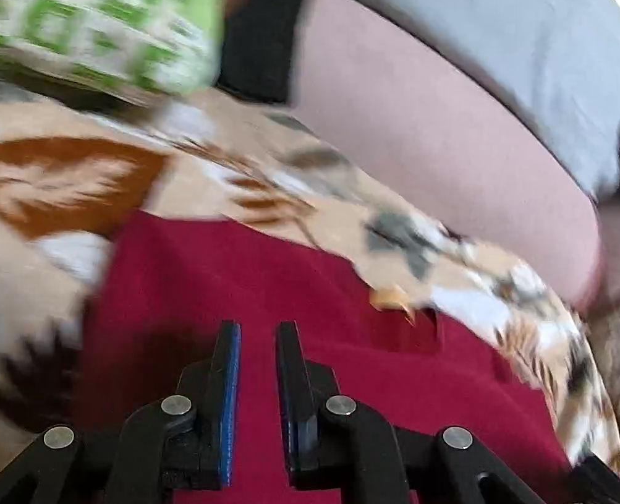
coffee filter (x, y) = Not in the image
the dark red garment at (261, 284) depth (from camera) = 9.2 inches
